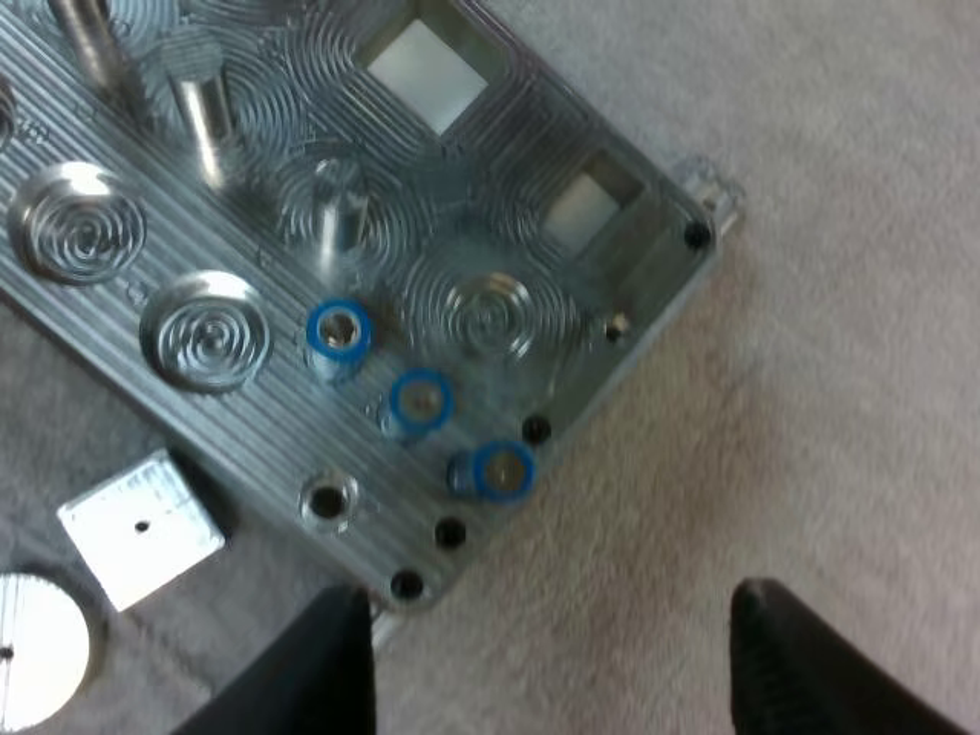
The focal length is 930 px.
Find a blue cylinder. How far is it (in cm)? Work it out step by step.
Location: (339, 325)
Endpoints: (307, 340), (371, 340)
Apparent span = 371 - 307 = 64 px
Actual span ≈ 1.8 cm
Depth = focal length * actual span / apparent span = 930 * 1.8 / 64 = 26.2 cm
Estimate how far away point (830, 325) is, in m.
0.410
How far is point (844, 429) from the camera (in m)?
0.406
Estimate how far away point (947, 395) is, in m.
0.419
